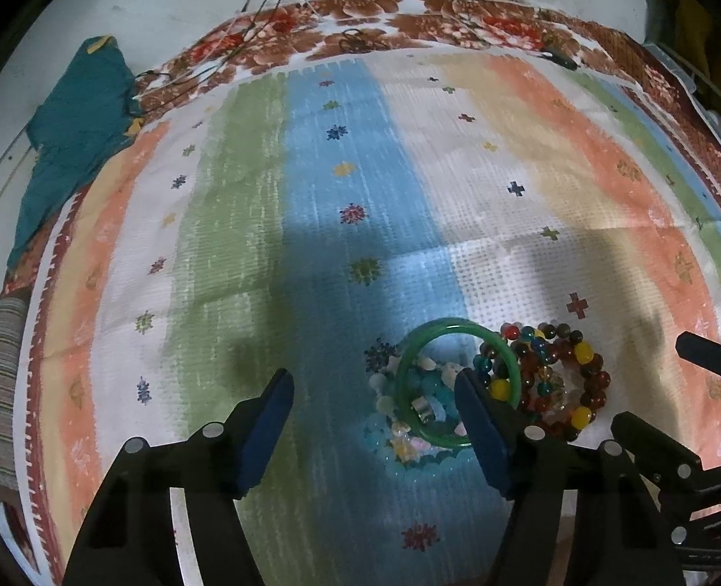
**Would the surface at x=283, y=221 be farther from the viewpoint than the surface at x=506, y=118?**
No.

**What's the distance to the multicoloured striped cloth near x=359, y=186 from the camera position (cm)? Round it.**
23 centimeters.

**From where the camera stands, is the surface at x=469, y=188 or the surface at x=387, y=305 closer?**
The surface at x=387, y=305.

